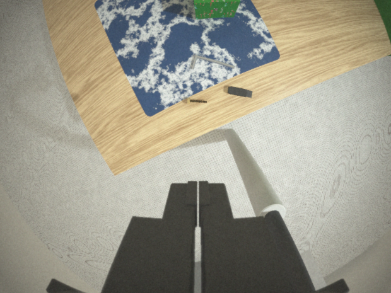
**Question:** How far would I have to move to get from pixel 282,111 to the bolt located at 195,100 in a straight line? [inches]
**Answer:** Around 43.7 in.

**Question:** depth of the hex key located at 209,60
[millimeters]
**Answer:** Around 319 mm.

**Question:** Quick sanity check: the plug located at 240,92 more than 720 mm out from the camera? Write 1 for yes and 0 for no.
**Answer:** 0

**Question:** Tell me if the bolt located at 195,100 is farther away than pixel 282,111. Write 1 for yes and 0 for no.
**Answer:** 0

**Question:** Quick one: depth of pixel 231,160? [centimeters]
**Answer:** Around 135.5 cm.

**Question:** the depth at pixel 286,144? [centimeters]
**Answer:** Around 128.2 cm.

